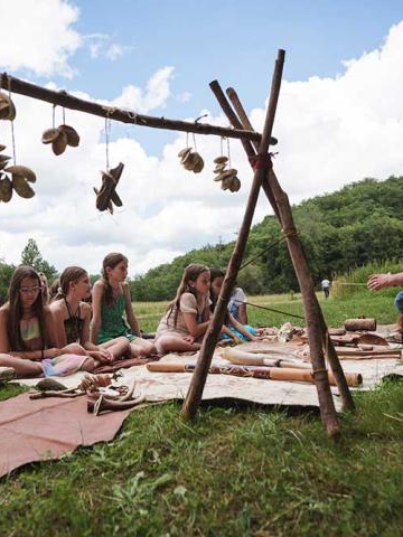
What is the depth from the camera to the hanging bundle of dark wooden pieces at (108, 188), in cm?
249.0
